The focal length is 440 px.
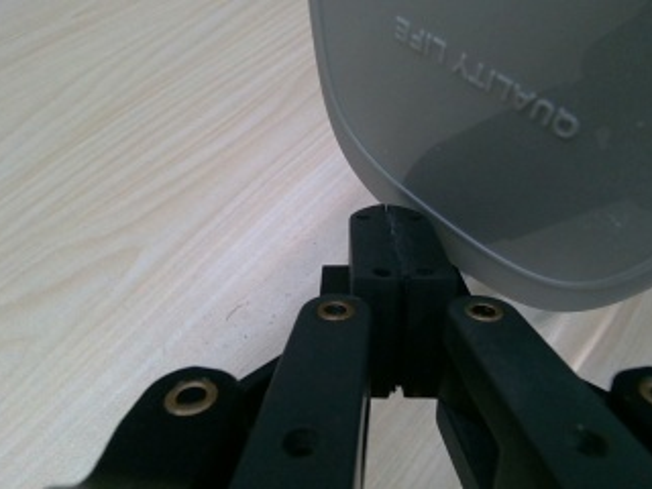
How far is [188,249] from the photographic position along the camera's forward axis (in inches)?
8.53

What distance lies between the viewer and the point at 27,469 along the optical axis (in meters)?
0.17

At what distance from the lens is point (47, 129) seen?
0.26 metres

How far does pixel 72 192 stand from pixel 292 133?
11.9cm

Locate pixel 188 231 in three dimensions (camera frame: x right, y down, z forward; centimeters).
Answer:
(-6.7, -0.7, 22.2)

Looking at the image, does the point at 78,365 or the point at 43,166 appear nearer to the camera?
the point at 78,365

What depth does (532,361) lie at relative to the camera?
0.06m

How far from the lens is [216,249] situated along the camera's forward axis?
21.6 cm

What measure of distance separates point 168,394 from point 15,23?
362mm

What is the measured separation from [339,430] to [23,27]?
1.227 ft

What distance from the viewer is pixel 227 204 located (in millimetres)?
229

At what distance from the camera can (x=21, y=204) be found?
23.4 cm

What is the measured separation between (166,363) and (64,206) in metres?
0.10

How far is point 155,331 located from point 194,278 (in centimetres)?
2.8

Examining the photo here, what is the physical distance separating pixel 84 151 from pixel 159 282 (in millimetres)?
99

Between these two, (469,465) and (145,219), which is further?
(145,219)

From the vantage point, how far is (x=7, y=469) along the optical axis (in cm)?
16.9

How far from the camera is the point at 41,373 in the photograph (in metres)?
0.19

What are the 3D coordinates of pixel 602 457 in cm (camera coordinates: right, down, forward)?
(3.0, 2.3, 4.6)

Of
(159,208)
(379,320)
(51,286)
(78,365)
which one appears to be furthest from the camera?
(159,208)

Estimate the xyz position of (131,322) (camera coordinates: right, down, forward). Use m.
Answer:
(-0.084, 0.034, 0.198)

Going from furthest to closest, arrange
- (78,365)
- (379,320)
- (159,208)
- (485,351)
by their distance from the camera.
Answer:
(159,208), (78,365), (379,320), (485,351)

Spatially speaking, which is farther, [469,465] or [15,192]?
[15,192]
